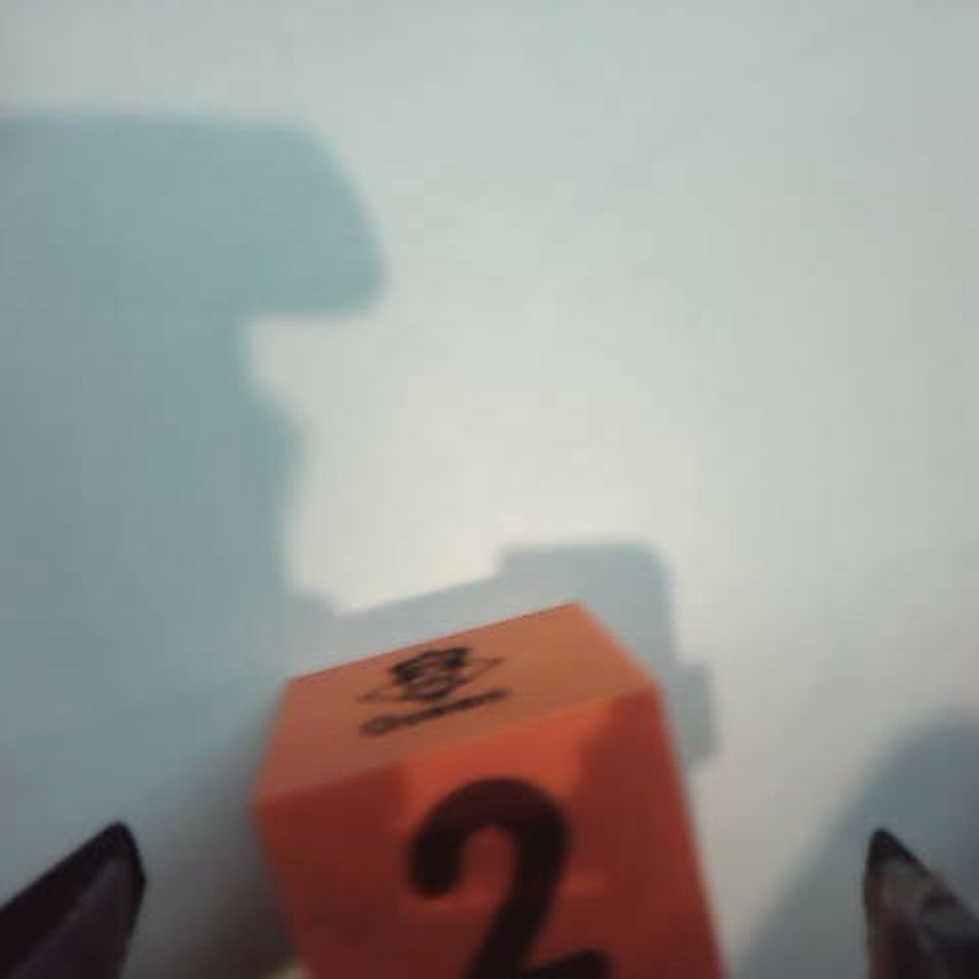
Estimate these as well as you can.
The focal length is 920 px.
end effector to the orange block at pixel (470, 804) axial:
1.1 cm
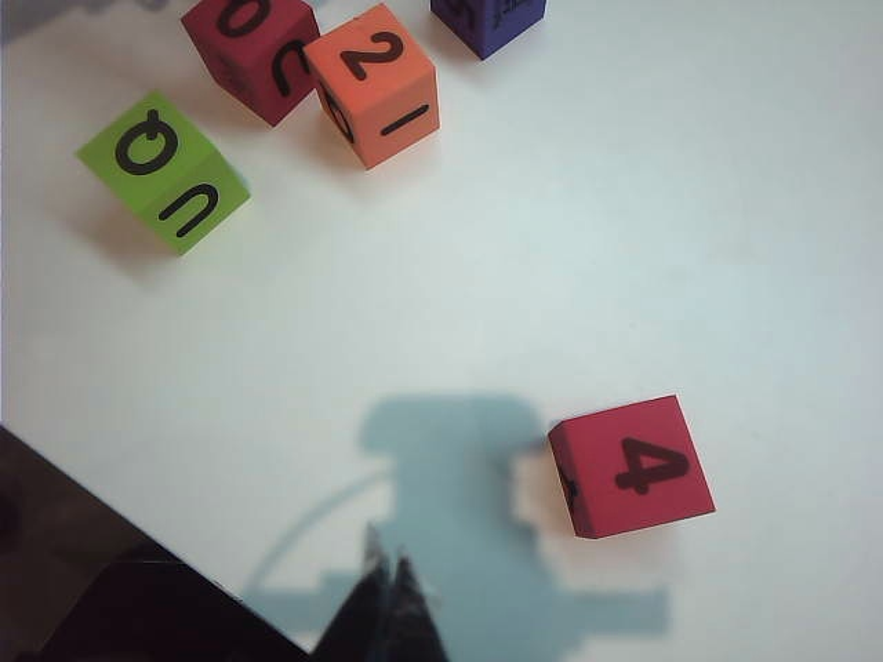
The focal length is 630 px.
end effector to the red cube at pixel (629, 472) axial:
13.1 cm
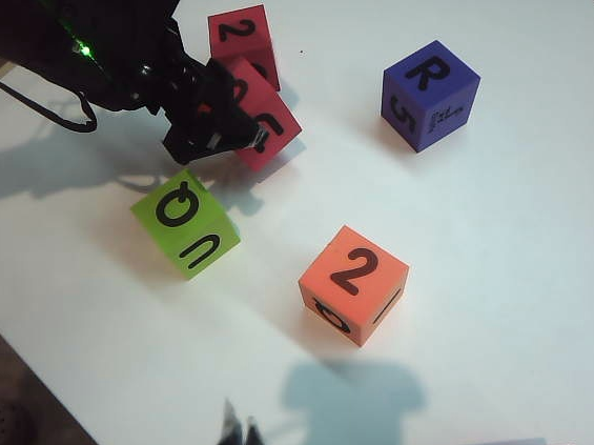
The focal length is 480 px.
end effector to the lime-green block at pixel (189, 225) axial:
22.9 cm
